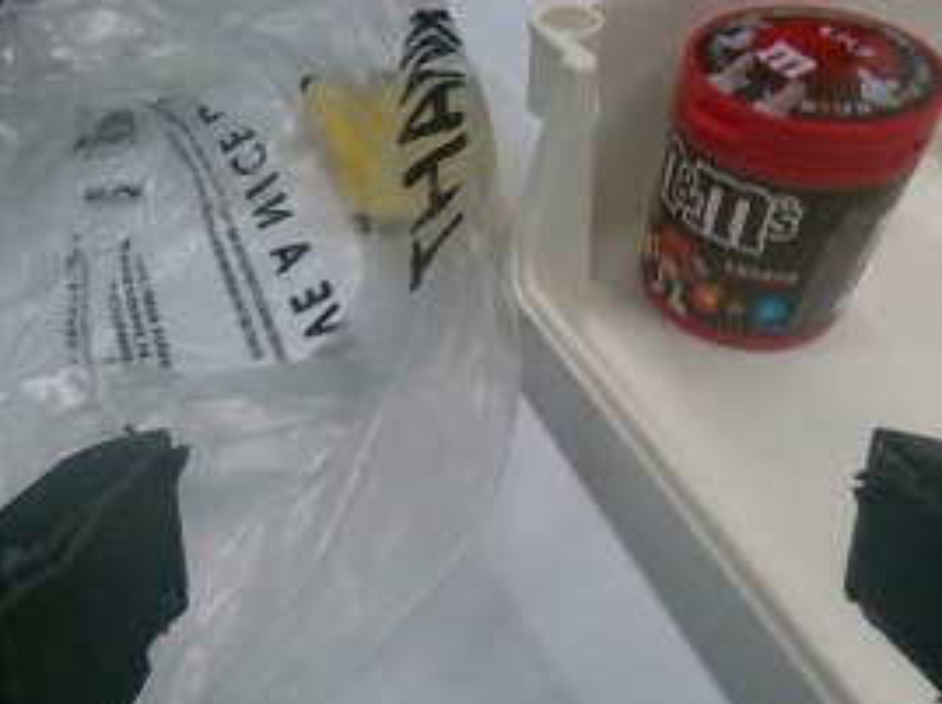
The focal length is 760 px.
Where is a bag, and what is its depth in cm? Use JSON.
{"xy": [145, 264], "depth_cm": 25.6}
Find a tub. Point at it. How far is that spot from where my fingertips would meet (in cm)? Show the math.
Where the fingertips would meet: pixel (510, 463), depth ≈ 11.2 cm
Tub: pixel (789, 166), depth ≈ 18.0 cm
Ahead = object depth − fingertip depth = 18.0 − 11.2 = 6.8 cm
Right of the fingertips ≈ 7.2 cm
Down from the fingertips ≈ -6.7 cm
Distance = √(ahead² + right² + down²) = √(6.8² + 7.2² + (-6.7)²) = 12.0 cm
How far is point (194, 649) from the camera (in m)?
0.140
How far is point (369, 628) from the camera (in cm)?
15.4
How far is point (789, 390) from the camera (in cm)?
22.0
